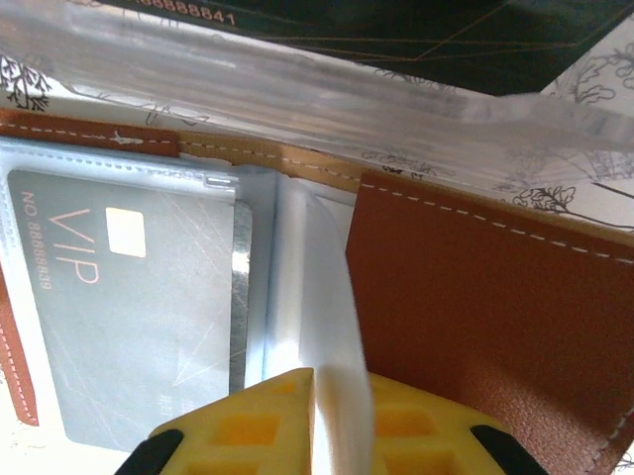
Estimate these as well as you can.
**Question:** Of the grey VIP card located at <130, 317> and the dark card located at <417, 36>, which sits deeper in the scene?
**Answer:** The grey VIP card

**Question:** Of the spot at <82, 344> and the spot at <608, 339>, which sits deeper in the scene?
**Answer:** The spot at <82, 344>

**Question:** Less than 200 millimetres between the lens and the open holder located at <476, 296>?
**Answer:** Yes

**Question:** please estimate depth for the spot at <63, 91>
In millimetres, please.
**Answer:** ~86 millimetres

**Question:** The spot at <550, 320> is how far from the camera in millimetres?
**Answer:** ~85 millimetres

**Question:** Tell me the distance from the viewpoint to the spot at <385, 384>. In millimetres, please.
**Answer:** ~79 millimetres

**Question:** Straight-line distance, the open holder located at <476, 296> to the dark card located at <417, 36> in millimetres?
**Answer:** ~56 millimetres

